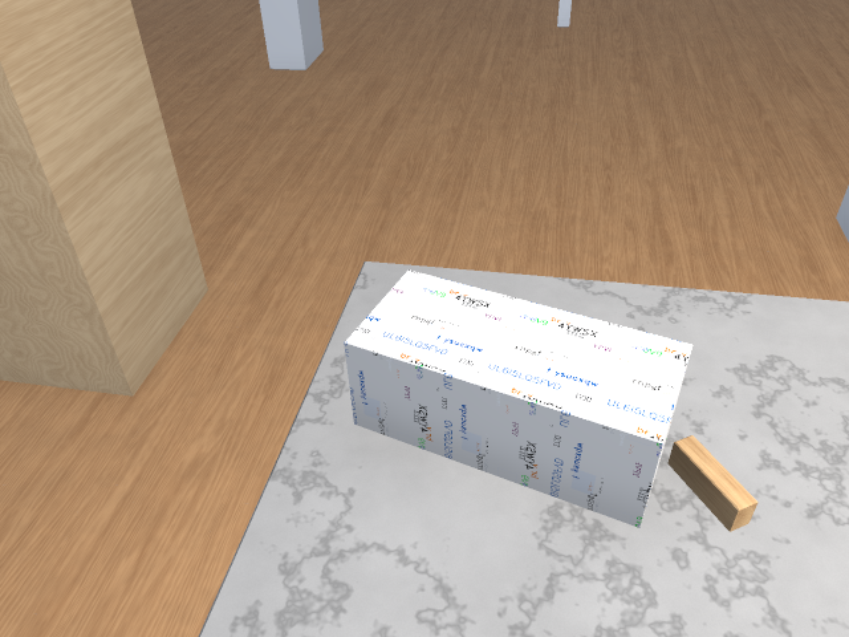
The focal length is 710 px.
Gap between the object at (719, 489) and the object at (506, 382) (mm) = 5
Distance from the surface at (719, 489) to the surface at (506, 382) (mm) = 137
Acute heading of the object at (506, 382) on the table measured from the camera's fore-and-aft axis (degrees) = 63
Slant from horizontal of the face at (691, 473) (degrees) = 89
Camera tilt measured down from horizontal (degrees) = 39
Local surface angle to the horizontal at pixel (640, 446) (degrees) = 90
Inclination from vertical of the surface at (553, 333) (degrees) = 90
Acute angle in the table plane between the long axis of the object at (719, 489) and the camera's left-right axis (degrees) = 67
